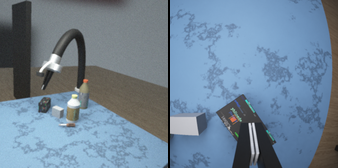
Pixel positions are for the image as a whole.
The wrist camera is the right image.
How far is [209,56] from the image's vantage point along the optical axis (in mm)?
218

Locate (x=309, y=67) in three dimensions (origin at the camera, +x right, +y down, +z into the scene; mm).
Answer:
(139, -39, 247)

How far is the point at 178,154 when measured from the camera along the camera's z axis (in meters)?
0.182

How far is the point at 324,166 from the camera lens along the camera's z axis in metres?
0.982

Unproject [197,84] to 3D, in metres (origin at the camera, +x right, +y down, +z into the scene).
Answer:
(-0.118, 0.001, 0.208)

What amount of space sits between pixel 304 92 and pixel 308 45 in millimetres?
122

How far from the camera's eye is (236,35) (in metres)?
0.231

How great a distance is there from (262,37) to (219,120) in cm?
20.4

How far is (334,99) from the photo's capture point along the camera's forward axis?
107.1cm

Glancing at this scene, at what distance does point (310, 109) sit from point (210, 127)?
0.231 m

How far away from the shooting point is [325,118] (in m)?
0.240

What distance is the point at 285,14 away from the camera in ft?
0.841

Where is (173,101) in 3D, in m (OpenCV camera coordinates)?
(-0.178, 0.040, 0.196)

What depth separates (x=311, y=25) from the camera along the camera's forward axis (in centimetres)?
26.5

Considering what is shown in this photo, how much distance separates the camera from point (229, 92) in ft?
0.707
